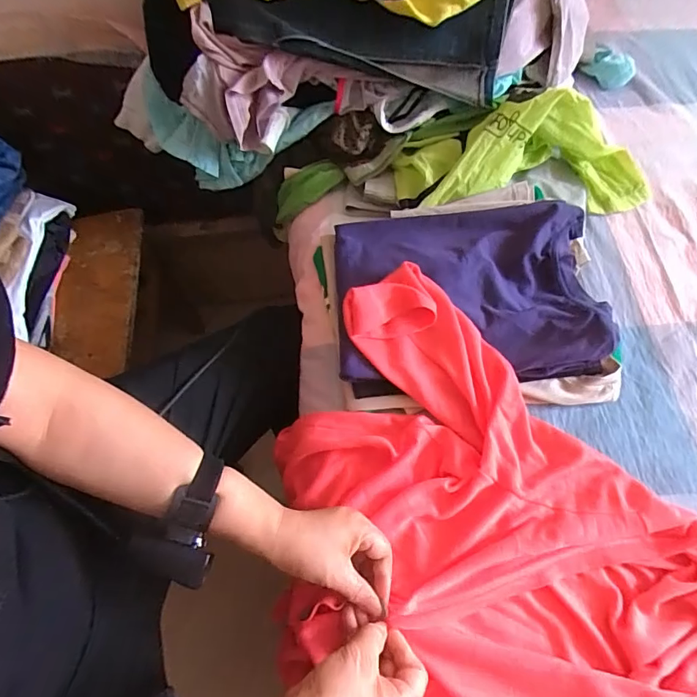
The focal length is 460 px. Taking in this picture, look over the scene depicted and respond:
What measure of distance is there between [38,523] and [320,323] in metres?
0.354

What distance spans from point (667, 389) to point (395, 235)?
376 millimetres

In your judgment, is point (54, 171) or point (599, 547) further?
point (54, 171)

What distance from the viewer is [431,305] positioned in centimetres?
51.1

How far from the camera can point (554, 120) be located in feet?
2.034

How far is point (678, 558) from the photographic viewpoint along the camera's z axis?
1.442ft

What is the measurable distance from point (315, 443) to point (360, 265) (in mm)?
227

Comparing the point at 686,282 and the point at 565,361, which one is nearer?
the point at 565,361

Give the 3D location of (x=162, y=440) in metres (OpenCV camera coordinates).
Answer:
(-0.156, 0.077, 0.385)

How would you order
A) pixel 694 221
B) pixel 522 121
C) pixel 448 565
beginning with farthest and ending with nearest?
1. pixel 694 221
2. pixel 522 121
3. pixel 448 565

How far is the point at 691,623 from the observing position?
1.367 ft

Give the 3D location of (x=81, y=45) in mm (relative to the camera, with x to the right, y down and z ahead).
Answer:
(-387, -439, 659)

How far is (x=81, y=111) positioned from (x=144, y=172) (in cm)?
12.8

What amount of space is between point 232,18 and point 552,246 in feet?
1.634

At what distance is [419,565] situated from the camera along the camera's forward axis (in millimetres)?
446

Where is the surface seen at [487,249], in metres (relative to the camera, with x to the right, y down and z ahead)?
(0.175, -0.125, 0.573)

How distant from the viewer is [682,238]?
2.087 feet

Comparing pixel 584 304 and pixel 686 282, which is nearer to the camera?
pixel 584 304

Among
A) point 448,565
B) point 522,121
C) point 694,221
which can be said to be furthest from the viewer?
point 694,221

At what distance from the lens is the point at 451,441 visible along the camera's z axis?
496 millimetres

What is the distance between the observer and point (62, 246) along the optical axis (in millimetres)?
804

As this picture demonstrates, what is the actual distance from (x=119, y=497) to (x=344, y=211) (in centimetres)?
47.4

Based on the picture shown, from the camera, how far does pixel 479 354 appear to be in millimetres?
500
